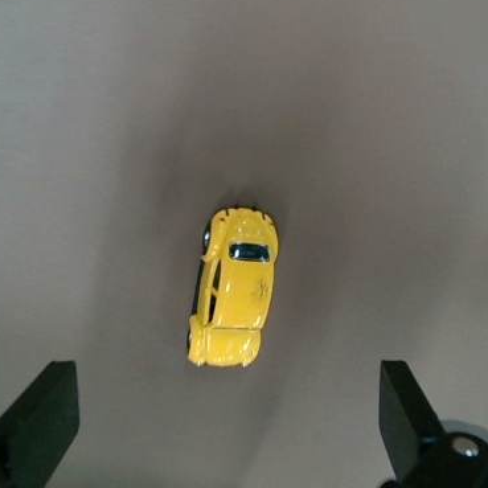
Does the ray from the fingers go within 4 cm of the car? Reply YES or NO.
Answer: YES.
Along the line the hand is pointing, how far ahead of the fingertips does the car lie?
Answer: 13.8 cm.
